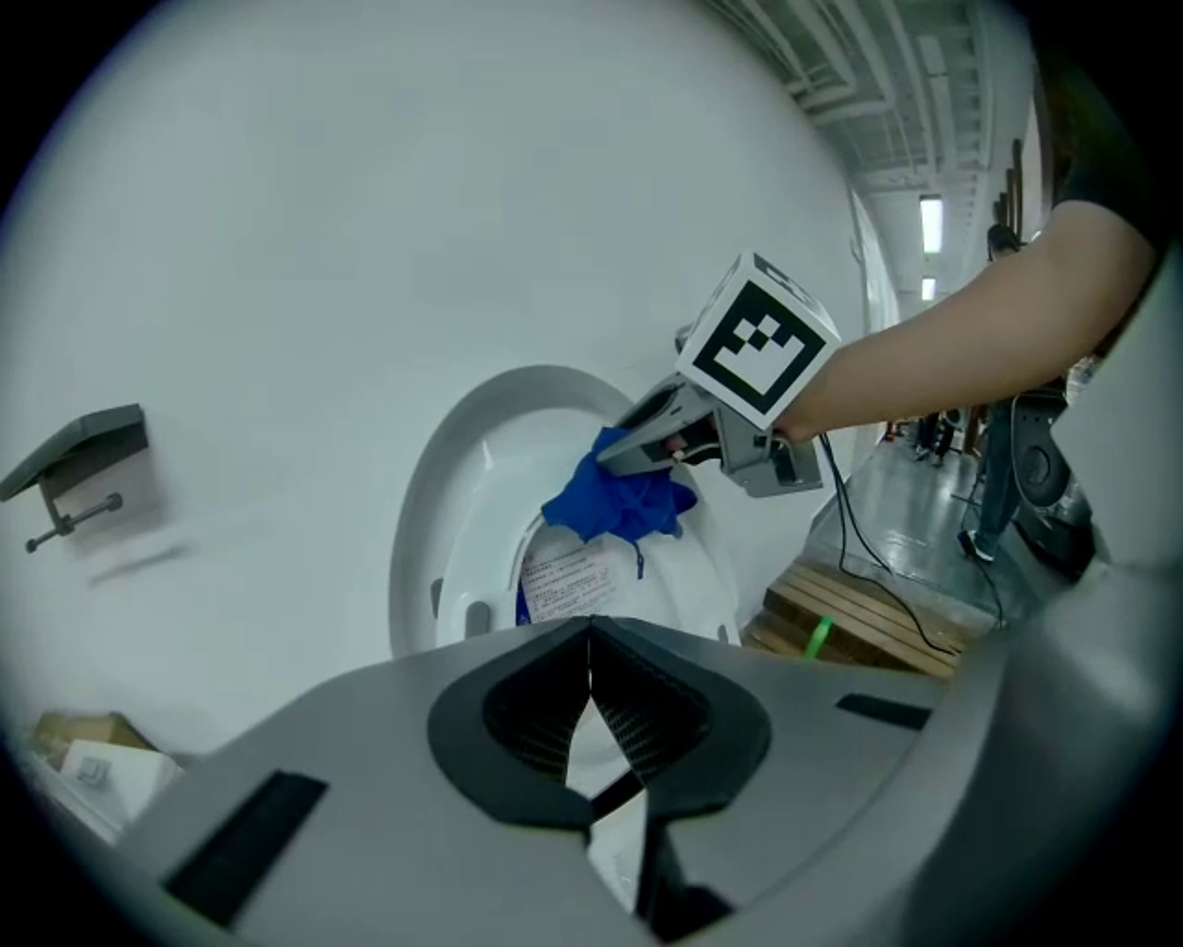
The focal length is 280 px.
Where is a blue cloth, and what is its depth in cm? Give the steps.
Position in the image: (631, 507)
Opposite edges: (578, 470), (658, 531)
Size in pixels = sqrt((658 - 578)**2 + (531 - 470)**2) = 101 px
Physical size ~ 9.6 cm
Depth = focal length * physical size / size in pixels = 280 * 9.6 / 101 = 26.6 cm
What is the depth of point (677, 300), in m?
0.420
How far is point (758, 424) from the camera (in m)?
0.145
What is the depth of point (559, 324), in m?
0.328
